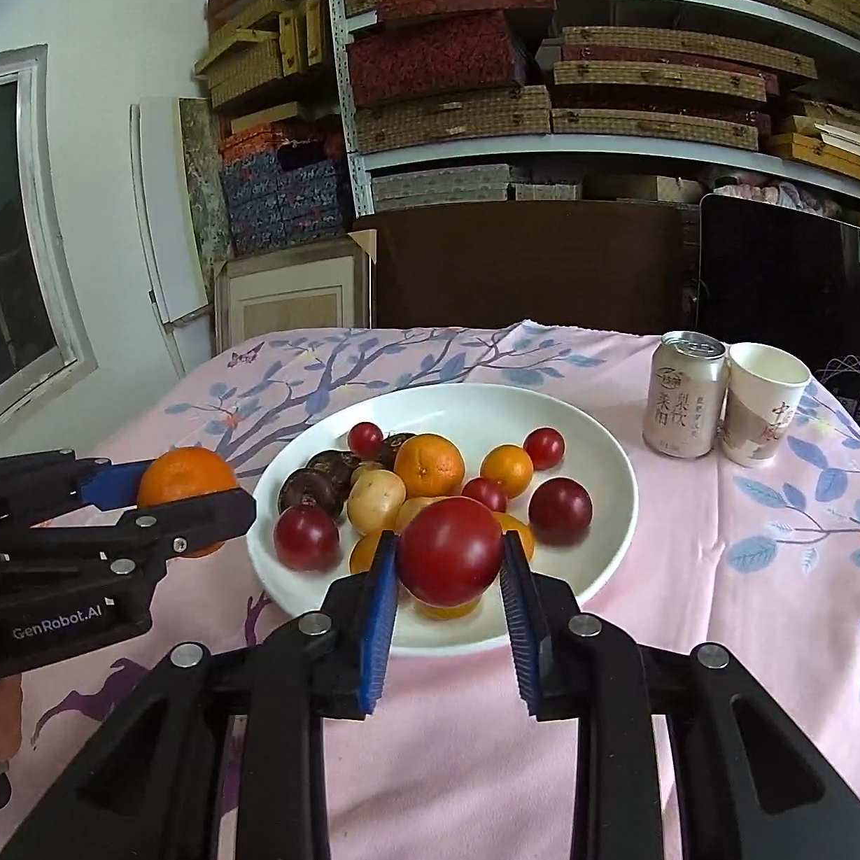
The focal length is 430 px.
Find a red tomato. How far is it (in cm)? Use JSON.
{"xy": [451, 550], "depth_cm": 11.0}
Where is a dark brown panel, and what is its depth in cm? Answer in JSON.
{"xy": [519, 266], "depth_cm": 102.6}
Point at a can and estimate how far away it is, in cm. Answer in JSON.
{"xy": [685, 396], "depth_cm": 28.3}
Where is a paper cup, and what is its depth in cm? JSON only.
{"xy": [759, 413], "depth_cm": 25.8}
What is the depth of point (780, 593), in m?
0.19
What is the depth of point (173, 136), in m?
0.96
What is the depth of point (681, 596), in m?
0.21
